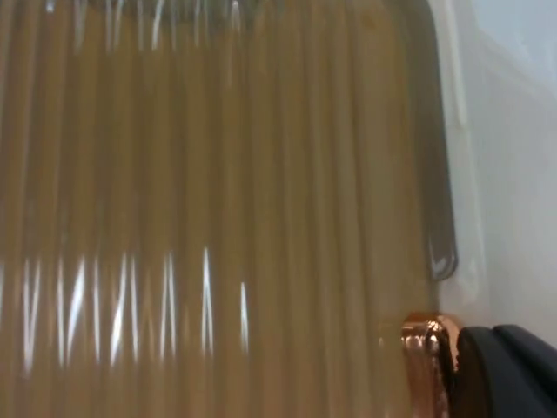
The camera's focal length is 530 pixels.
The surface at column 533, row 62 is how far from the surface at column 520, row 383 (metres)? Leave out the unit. 0.214
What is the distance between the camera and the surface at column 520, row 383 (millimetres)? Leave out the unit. 92
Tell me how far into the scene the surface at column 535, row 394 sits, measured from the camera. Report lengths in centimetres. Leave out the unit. 8.9
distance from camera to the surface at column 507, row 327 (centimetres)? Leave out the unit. 11.7
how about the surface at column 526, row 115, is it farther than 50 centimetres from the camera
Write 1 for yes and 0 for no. 0
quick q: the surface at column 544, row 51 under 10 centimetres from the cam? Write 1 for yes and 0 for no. 0
